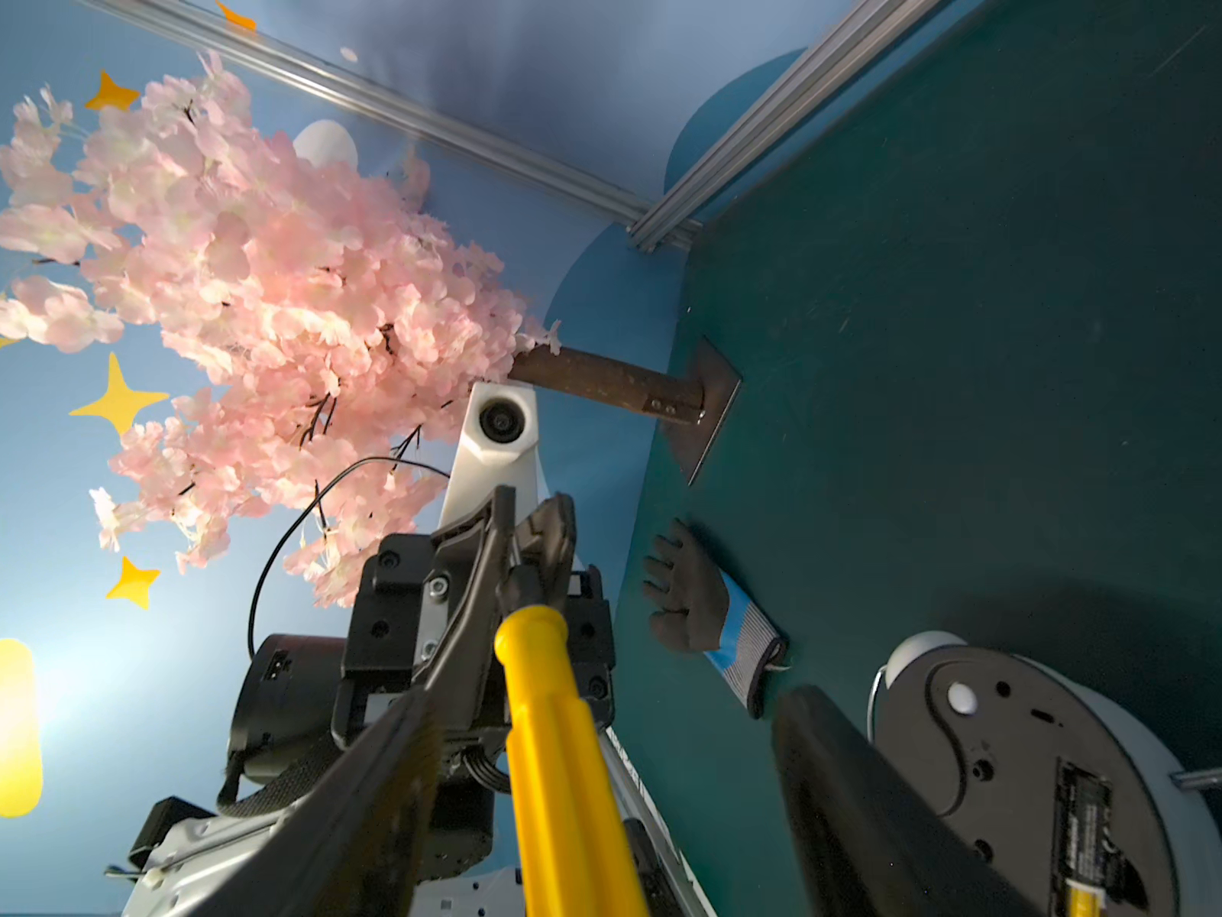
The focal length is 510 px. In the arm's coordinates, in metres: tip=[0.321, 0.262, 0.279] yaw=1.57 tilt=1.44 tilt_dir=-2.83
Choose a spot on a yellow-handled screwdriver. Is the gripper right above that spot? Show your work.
Yellow-handled screwdriver: at (557, 754)
Spot straight below the gripper: (597, 729)
Offset right in the picture ≈ -0.002 m
Offset up in the picture ≈ -0.004 m
Picture right, in the arm's axes = (cos(yaw), sin(yaw)) = (cos(1.57), sin(1.57)) = (0.001, 1.000)
Picture up, in the arm's axes = (-sin(yaw), cos(yaw)) = (-1.000, 0.001)
Move = offset right × picture right + offset up × picture up = -0.002 × (0.001, 1.000) + (-0.004) × (-1.000, 0.001) = (0.004, -0.002) m
New position = tip + move = (0.321, 0.262) + (0.004, -0.002) = (0.325, 0.260) m
Distance to move = √(0.004² + (-0.002)²) = 0.004 m
Lined up (within 0.02 m)? 0.004 < 0.02, so yes
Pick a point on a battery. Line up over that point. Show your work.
Battery: at (1081, 827)
Spot straight below the gripper: (597, 729)
Offset right in the picture ≈ -0.049 m (as if seen from straight overhead; perspective puts the point's pixel right of the landing spot)
Offset up in the picture ≈ 0.008 m (as if seen from straight overhead; perspective puts the point's pixel below the landing spot)
Picture right, in the arm's axes = (cos(yaw), sin(yaw)) = (cos(1.57), sin(1.57)) = (0.001, 1.000)
Picture up, in the arm's axes = (-sin(yaw), cos(yaw)) = (-1.000, 0.001)
Move = offset right × picture right + offset up × picture up = -0.049 × (0.001, 1.000) + 0.008 × (-1.000, 0.001) = (-0.008, -0.049) m
New position = tip + move = (0.321, 0.262) + (-0.008, -0.049) = (0.313, 0.213) m
Distance to move = √((-0.008)² + (-0.049)²) = 0.050 m
Lined up before the move (within 0.02 m)? 0.050 ≥ 0.02, so no
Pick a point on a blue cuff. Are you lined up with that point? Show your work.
Blue cuff: at (737, 624)
Spot straight below the gripper: (597, 729)
Offset right in the picture ≈ -0.270 m (as if seen from straight overhead; perspective puts the point's pixel right of the landing spot)
Offset up in the picture ≈ 0.186 m
Picture right, in the arm's axes = (cos(yaw), sin(yaw)) = (cos(1.57), sin(1.57)) = (0.001, 1.000)
Picture up, in the arm's axes = (-sin(yaw), cos(yaw)) = (-1.000, 0.001)
Move = offset right × picture right + offset up × picture up = -0.270 × (0.001, 1.000) + 0.186 × (-1.000, 0.001) = (-0.186, -0.270) m
New position = tip + move = (0.321, 0.262) + (-0.186, -0.270) = (0.135, -0.008) m
Distance to move = √((-0.186)² + (-0.270)²) = 0.328 m
Lined up (within 0.02 m)? 0.328 ≥ 0.02, so no
